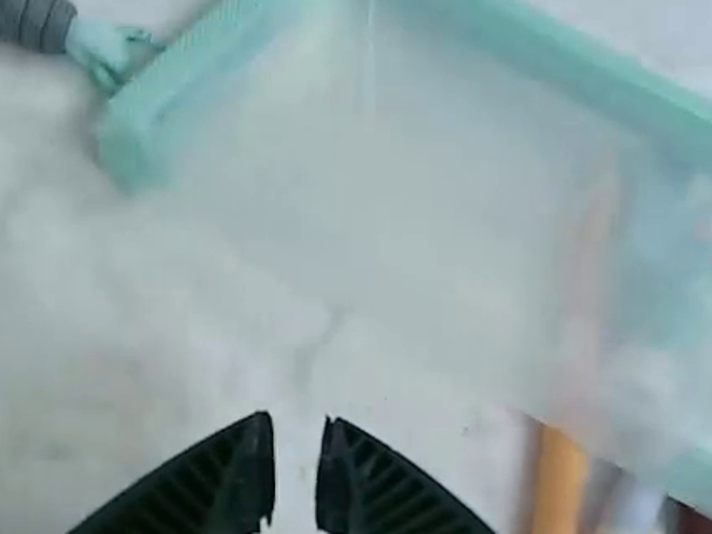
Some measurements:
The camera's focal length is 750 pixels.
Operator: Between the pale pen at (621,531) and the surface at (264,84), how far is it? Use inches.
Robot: 6.0in
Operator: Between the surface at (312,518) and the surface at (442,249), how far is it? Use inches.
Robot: 3.3in
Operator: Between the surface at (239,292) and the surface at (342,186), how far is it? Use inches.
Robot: 1.8in
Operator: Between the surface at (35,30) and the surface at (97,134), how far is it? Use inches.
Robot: 1.3in
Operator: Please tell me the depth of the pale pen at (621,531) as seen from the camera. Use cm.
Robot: 19.2cm
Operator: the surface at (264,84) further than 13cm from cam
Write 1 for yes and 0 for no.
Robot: 1
